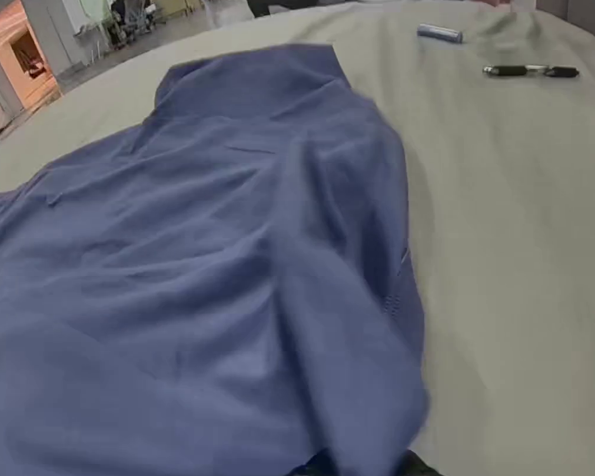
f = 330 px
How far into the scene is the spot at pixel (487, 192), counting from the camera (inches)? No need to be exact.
Approx. 7 inches

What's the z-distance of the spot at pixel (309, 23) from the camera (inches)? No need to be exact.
Approx. 21 inches

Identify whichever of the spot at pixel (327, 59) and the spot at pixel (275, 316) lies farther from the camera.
The spot at pixel (327, 59)

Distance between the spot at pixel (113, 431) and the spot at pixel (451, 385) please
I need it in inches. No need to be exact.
Approx. 6 inches

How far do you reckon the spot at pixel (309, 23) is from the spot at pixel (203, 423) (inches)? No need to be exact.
Approx. 24 inches

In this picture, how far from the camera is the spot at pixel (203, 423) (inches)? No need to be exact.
Approx. 4 inches

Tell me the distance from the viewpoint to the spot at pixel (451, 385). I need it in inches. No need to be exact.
Approx. 4 inches

